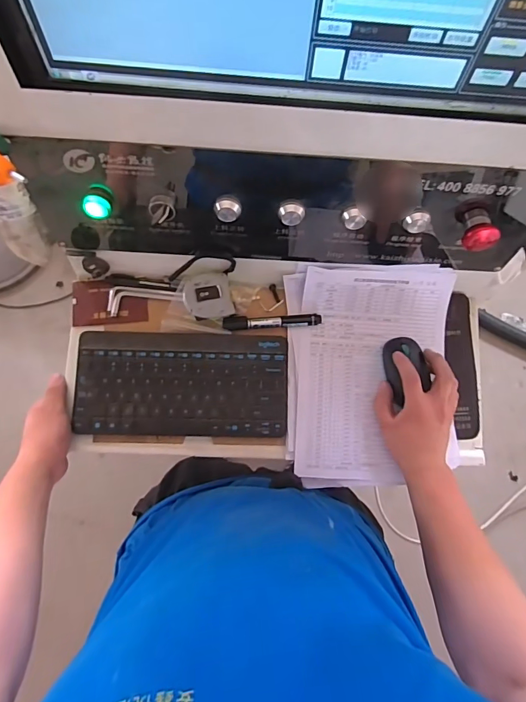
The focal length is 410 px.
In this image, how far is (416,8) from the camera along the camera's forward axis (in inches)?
11.71

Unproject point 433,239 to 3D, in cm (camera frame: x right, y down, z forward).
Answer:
(32.1, -21.1, 75.4)

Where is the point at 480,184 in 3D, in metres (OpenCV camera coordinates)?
(0.231, -0.177, 0.421)

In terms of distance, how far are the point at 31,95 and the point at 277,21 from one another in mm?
225

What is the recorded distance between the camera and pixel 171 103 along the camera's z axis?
367 millimetres

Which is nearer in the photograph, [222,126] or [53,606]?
[222,126]

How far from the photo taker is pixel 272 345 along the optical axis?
22.71 inches

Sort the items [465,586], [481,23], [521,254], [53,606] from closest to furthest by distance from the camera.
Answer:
[481,23] < [465,586] < [521,254] < [53,606]

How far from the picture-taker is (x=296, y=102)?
14.78 inches

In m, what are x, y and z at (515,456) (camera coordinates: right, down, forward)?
(0.915, 0.378, 1.506)

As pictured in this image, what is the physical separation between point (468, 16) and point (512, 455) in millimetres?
1551

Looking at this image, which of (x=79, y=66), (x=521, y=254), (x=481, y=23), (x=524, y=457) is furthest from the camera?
(x=524, y=457)

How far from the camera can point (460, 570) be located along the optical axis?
46.8 centimetres

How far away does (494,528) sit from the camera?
60.02 inches

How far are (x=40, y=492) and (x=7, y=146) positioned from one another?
0.372 m

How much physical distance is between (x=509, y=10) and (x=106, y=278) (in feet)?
1.717

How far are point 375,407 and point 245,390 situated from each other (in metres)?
0.182

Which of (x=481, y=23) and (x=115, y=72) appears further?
(x=115, y=72)

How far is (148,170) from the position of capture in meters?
0.422

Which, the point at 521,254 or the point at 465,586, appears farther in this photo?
the point at 521,254

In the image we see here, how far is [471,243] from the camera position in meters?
0.464

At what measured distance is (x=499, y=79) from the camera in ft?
1.130

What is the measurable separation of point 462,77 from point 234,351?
39.4 centimetres
